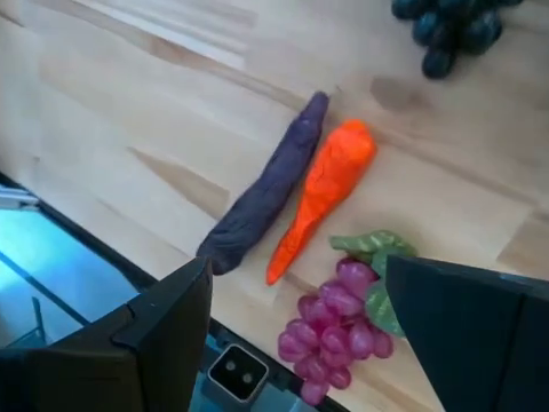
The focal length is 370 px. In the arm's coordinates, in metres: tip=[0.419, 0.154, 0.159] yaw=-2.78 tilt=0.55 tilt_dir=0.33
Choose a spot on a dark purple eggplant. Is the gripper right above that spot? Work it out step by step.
Dark purple eggplant: at (265, 196)
Where the gripper would land: (413, 164)
Offset right in the image ≈ -0.090 m
Offset up in the image ≈ -0.027 m
Image right, in the arm's axes = (cos(yaw), sin(yaw)) = (cos(-2.78), sin(-2.78)) = (-0.935, -0.354)
Image up, in the arm's axes = (-sin(yaw), cos(yaw)) = (0.354, -0.935)
Move = offset right × image right + offset up × image up = -0.090 × (-0.935, -0.354) + (-0.027) × (0.354, -0.935) = (0.075, 0.057) m
New position = tip + move = (0.419, 0.154) + (0.075, 0.057) = (0.494, 0.211) m
Distance to move = √(0.075² + 0.057²) = 0.094 m
Lined up (within 0.02 m)? 0.094 ≥ 0.02, so no
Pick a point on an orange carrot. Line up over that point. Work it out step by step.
Orange carrot: at (325, 191)
Where the gripper would land: (413, 164)
Offset right in the image ≈ -0.048 m
Offset up in the image ≈ -0.018 m
Image right, in the arm's axes = (cos(yaw), sin(yaw)) = (cos(-2.78), sin(-2.78)) = (-0.935, -0.354)
Image up, in the arm's axes = (-sin(yaw), cos(yaw)) = (0.354, -0.935)
Move = offset right × image right + offset up × image up = -0.048 × (-0.935, -0.354) + (-0.018) × (0.354, -0.935) = (0.039, 0.034) m
New position = tip + move = (0.419, 0.154) + (0.039, 0.034) = (0.458, 0.188) m
Distance to move = √(0.039² + 0.034²) = 0.052 m
Lined up before moving (within 0.02 m)? 0.052 ≥ 0.02, so no
